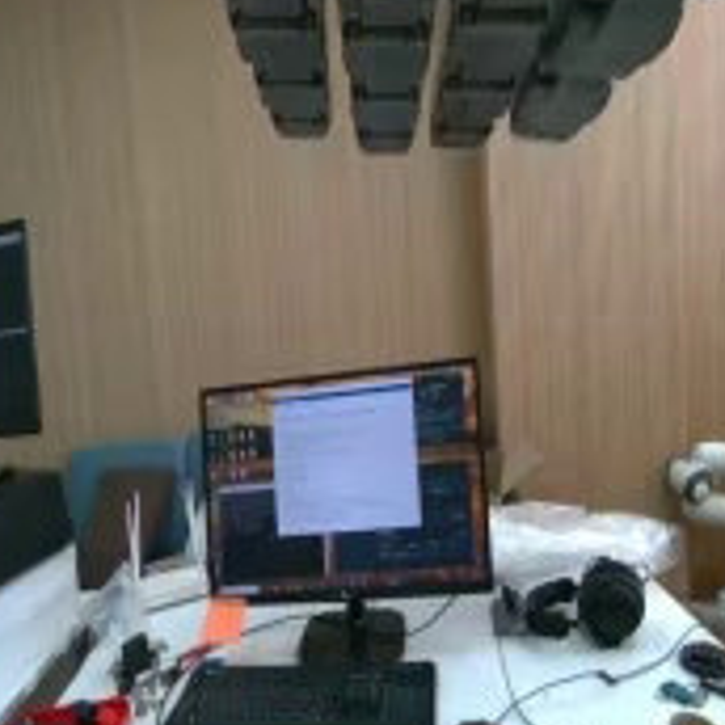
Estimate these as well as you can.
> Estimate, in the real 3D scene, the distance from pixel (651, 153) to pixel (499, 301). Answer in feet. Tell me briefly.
~2.6 ft
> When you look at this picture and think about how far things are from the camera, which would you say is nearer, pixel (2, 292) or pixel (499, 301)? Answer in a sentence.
That would be pixel (2, 292).
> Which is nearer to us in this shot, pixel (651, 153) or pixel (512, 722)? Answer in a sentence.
Pixel (512, 722) sits closer.
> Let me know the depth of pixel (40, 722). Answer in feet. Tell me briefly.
Depth: 3.0 ft.
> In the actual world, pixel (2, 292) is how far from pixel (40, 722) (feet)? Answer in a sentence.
They're about 1.9 ft apart.
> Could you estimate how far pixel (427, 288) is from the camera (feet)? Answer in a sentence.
It's about 8.6 ft away.
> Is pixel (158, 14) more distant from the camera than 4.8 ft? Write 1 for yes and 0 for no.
1
